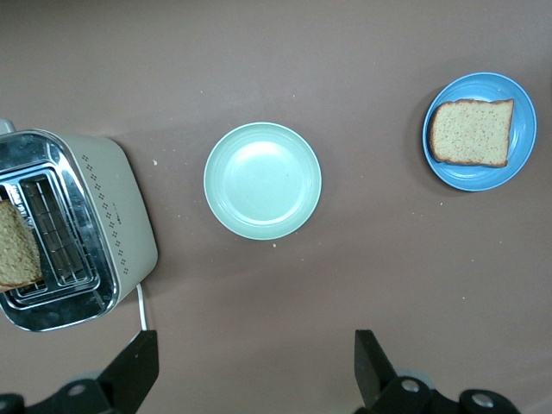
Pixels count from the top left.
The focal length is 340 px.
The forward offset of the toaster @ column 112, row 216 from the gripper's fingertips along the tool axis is 11.5 inches.
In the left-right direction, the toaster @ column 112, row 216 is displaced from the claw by 8.5 inches to the left.
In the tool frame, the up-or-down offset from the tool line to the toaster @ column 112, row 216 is 1.1 inches up.
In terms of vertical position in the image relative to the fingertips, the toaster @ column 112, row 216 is further up.
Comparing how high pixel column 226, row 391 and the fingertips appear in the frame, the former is lower.
